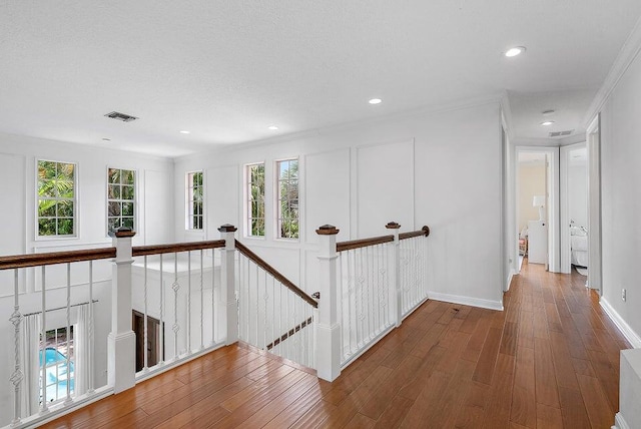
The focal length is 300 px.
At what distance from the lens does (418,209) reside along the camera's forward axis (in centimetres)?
433

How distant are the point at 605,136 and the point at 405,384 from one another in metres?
3.76

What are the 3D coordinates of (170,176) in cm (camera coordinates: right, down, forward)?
(-386, -97, 782)

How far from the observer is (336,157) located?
516 centimetres

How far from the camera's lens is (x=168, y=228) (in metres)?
7.77

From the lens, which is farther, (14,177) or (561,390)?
(14,177)

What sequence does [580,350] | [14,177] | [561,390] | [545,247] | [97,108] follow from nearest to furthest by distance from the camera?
1. [561,390]
2. [580,350]
3. [97,108]
4. [14,177]
5. [545,247]

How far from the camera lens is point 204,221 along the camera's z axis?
23.5 feet

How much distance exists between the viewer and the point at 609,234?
11.3 ft

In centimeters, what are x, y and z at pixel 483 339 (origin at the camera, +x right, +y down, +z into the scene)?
(155, 119, 288)

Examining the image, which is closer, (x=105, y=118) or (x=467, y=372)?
(x=467, y=372)

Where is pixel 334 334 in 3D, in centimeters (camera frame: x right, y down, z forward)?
(10, 88, 223)

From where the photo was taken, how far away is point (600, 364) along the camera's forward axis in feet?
7.90

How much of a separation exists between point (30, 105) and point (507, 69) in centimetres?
577

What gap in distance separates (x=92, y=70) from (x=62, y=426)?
308cm

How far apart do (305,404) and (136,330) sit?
626 centimetres

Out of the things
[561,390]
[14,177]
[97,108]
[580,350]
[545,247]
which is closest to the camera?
[561,390]

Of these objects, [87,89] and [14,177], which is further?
[14,177]

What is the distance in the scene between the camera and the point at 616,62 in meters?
2.89

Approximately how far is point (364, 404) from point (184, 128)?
4.98 meters

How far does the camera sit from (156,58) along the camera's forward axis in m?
2.85

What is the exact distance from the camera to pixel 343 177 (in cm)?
509

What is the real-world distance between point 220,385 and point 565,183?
665cm
